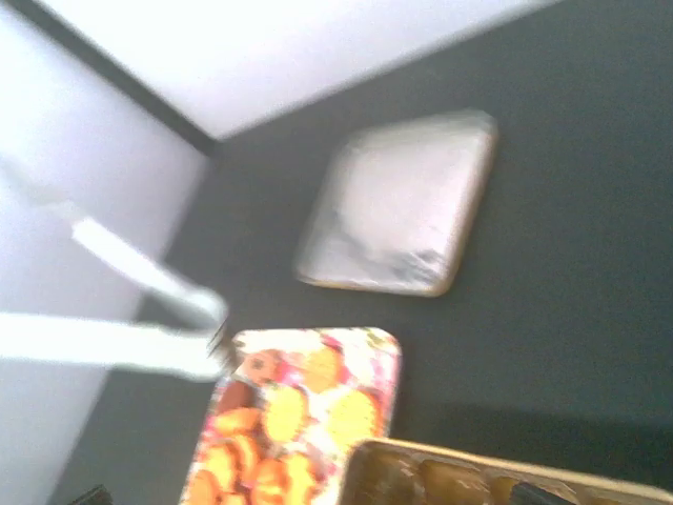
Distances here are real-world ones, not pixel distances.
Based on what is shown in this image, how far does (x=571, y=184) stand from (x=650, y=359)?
0.14 meters

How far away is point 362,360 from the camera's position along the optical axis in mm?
376

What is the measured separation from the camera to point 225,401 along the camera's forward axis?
1.421 feet

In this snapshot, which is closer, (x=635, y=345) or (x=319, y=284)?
(x=635, y=345)

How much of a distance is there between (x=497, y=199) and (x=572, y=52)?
0.15m

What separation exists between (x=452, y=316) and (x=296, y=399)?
0.15 metres

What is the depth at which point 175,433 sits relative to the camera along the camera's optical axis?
0.51 metres

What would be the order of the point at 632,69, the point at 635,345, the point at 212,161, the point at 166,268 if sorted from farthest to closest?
the point at 212,161 > the point at 166,268 > the point at 632,69 > the point at 635,345

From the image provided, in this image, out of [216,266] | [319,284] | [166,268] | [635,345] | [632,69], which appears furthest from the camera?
[166,268]

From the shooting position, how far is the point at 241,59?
0.68 meters

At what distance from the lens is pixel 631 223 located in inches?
12.04

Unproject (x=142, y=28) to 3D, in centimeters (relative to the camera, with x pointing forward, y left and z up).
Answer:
(68.2, 30.1, 34.7)

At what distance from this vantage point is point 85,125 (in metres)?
0.76

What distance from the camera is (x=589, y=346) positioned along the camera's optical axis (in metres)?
0.29

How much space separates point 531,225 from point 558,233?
22 millimetres

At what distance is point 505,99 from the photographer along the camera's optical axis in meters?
0.43

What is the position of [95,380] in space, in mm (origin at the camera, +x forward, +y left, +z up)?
(745, 413, -219)

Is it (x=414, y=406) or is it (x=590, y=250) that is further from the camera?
(x=414, y=406)

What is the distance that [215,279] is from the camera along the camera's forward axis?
61.7 cm

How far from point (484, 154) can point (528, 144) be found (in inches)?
1.44

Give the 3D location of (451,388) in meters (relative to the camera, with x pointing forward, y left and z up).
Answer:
(0.327, -0.080, -0.096)
